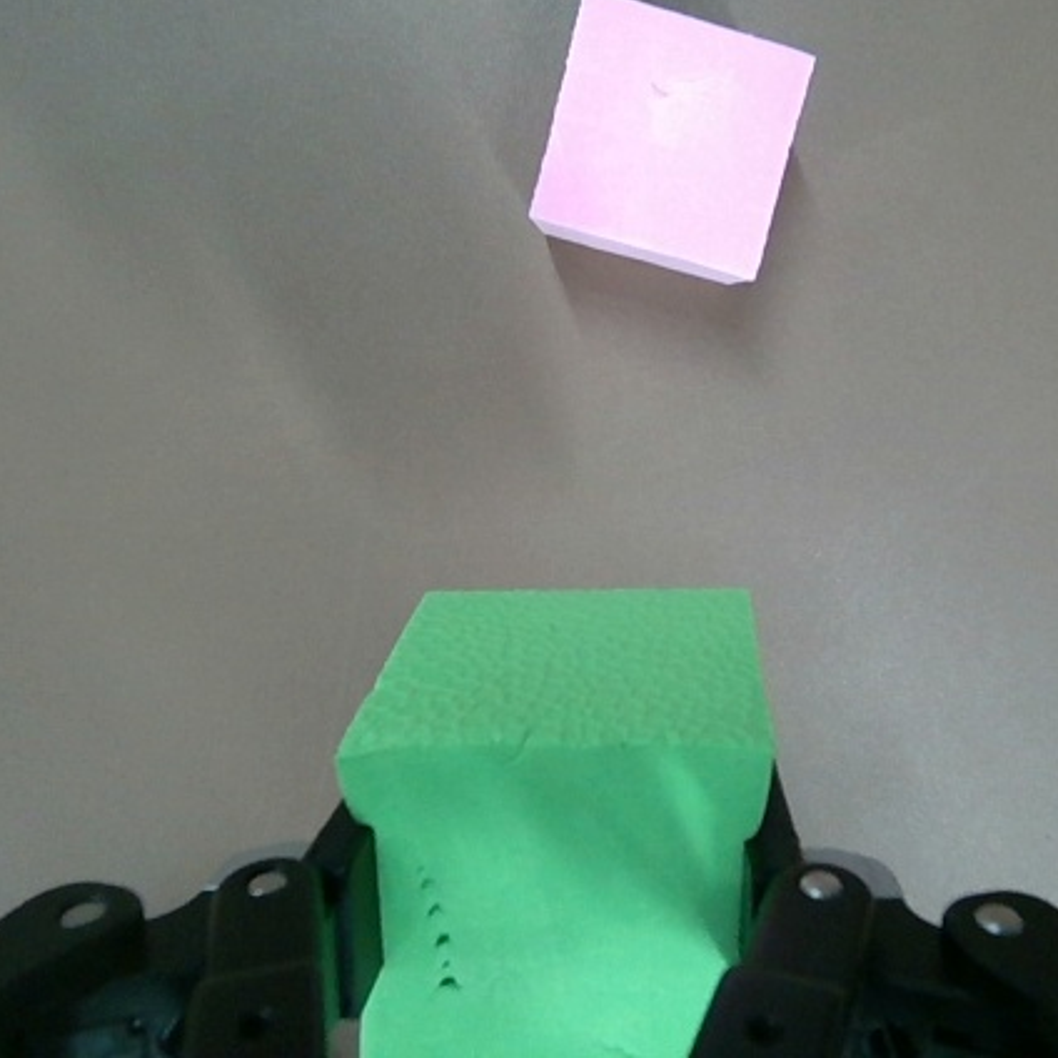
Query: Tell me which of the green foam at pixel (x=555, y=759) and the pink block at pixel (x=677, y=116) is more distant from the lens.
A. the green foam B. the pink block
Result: B.
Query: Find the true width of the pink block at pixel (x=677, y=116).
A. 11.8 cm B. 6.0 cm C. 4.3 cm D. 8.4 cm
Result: B.
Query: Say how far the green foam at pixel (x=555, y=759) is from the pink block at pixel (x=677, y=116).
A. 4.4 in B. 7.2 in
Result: B.
